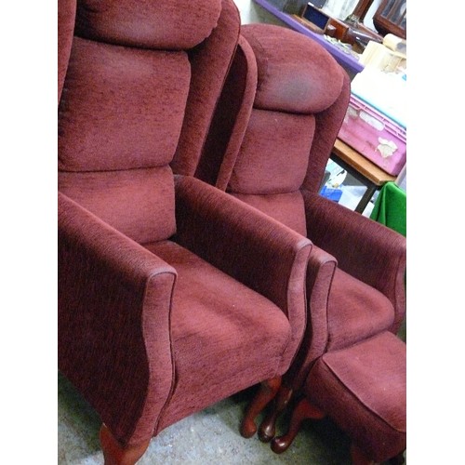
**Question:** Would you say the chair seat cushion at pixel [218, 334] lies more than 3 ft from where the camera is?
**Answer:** Yep.

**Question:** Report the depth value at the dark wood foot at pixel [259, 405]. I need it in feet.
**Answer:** 8.2 ft.

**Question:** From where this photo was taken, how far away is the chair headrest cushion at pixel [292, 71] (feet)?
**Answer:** 8.7 ft.

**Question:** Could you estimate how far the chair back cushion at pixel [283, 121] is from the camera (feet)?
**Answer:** 9.1 ft.

